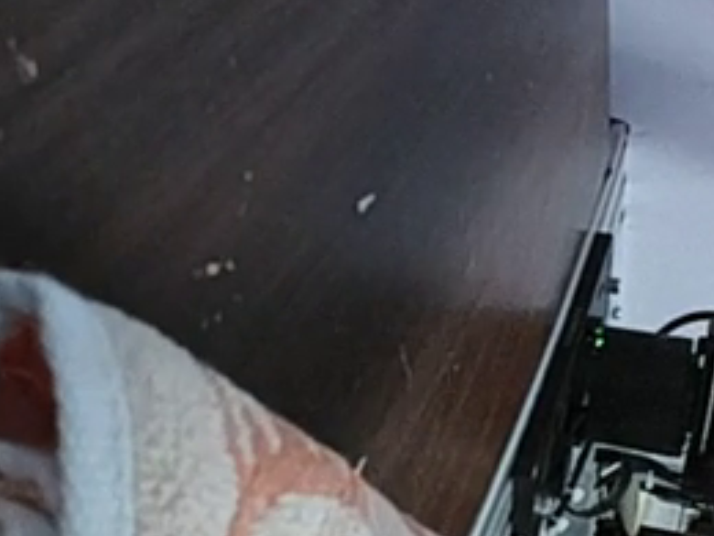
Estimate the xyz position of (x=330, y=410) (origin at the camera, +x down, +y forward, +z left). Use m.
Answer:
(0.030, 0.196, 0.005)

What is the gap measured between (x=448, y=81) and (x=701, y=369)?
0.267 meters

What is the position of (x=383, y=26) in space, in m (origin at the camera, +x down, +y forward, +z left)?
(-0.052, 0.195, -0.006)

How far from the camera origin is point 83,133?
4.31 inches

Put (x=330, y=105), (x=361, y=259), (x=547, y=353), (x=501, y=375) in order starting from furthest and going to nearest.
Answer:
(x=547, y=353), (x=501, y=375), (x=361, y=259), (x=330, y=105)

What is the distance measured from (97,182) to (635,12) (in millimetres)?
535

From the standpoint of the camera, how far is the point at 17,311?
0.271 ft

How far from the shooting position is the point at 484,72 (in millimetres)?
276

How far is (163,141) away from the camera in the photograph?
0.125 metres

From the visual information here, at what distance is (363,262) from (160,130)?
85 millimetres

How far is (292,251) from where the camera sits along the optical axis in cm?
16.8

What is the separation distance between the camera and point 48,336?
7.9cm

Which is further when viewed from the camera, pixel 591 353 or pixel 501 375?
pixel 591 353

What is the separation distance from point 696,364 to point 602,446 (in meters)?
0.068

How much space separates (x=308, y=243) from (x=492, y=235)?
14.4 cm

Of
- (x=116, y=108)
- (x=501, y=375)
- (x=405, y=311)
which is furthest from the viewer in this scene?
(x=501, y=375)

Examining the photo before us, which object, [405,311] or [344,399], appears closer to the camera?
[344,399]

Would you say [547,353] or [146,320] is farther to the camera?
[547,353]

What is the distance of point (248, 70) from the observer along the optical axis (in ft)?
0.475

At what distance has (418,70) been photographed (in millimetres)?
220

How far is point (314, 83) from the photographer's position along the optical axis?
0.168 m

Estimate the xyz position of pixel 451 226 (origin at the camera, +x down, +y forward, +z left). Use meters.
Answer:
(-0.012, 0.262, -0.027)

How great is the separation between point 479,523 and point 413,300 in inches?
6.18
